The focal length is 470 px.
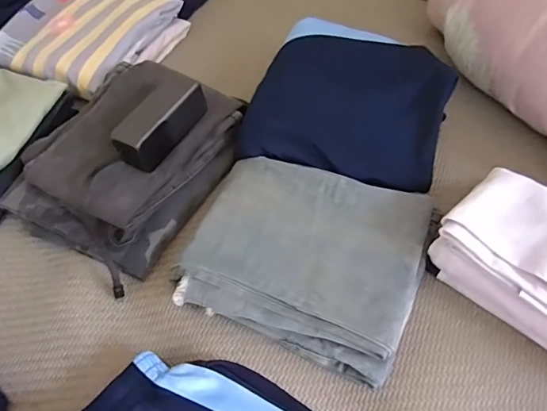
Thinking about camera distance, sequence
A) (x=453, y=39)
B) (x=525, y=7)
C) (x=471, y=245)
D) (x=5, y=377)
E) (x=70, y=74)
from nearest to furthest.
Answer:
(x=471, y=245)
(x=5, y=377)
(x=525, y=7)
(x=453, y=39)
(x=70, y=74)

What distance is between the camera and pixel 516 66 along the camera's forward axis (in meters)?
0.612

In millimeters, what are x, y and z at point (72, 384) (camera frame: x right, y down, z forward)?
(-220, 196, 515)

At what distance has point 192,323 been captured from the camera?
0.536 metres

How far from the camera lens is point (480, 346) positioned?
0.503 m

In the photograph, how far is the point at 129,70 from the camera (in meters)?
0.697

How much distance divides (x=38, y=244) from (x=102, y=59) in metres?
0.320

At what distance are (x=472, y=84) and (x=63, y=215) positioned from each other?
24.25 inches

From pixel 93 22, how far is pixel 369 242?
2.081 feet

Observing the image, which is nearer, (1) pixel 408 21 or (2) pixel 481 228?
(2) pixel 481 228

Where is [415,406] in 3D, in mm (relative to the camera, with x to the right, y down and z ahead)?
(141, 201, 470)

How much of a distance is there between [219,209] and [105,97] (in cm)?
26.2

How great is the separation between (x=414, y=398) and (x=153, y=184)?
0.387 m

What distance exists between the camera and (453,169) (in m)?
0.642

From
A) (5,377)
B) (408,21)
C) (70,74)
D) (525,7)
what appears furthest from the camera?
(408,21)

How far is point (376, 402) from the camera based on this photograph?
0.479 metres

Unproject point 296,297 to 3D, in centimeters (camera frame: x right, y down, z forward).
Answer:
(2.4, 9.9, 50.7)

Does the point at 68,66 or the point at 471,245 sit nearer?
the point at 471,245

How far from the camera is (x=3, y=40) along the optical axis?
853mm

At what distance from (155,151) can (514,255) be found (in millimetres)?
427

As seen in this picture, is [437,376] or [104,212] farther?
[104,212]

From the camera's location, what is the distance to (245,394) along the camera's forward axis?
1.542 feet

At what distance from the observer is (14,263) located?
614 millimetres
